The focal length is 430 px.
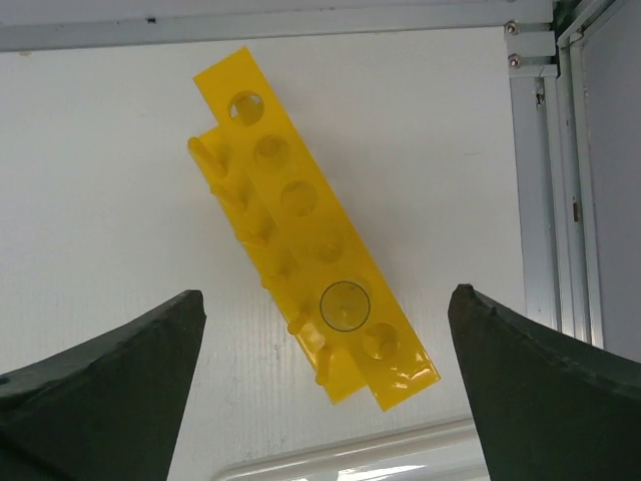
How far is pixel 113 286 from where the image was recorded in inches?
13.78

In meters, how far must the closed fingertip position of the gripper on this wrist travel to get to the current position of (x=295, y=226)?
0.109

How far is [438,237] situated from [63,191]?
1.008 feet

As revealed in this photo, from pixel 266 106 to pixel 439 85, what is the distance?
0.161 meters

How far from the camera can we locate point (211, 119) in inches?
14.06

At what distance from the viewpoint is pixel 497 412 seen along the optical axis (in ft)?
0.355

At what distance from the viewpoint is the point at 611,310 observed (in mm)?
354

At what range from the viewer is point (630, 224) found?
1.089 ft

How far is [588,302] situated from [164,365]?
368mm

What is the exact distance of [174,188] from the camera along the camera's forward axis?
354 millimetres

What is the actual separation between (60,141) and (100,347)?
332 mm

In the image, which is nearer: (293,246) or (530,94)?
(293,246)

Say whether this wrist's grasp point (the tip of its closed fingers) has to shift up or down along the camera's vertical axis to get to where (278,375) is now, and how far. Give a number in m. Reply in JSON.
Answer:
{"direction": "down", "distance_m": 0.086}

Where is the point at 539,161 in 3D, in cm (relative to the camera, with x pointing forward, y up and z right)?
(36.3, 6.7, 18.6)

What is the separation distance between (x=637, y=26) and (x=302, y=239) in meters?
0.305

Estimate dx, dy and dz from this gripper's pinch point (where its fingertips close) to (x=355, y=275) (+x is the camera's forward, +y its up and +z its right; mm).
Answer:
(95, 0, 17)

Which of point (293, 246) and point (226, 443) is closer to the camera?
point (293, 246)

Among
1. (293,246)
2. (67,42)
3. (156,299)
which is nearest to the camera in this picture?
(293,246)

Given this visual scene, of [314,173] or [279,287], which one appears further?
[279,287]

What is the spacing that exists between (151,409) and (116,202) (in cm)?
28.8

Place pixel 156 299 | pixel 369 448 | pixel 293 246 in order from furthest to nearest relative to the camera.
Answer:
pixel 156 299, pixel 369 448, pixel 293 246

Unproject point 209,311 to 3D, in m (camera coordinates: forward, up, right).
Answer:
(0.345, -0.056, -0.088)

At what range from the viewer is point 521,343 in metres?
0.094

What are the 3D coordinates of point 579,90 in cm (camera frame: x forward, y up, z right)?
(37.2, 13.1, 22.7)

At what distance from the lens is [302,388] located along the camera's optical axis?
336 mm

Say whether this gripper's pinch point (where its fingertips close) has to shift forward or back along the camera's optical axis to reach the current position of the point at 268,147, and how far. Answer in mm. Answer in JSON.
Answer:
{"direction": "forward", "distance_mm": 114}

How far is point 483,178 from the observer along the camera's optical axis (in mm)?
342
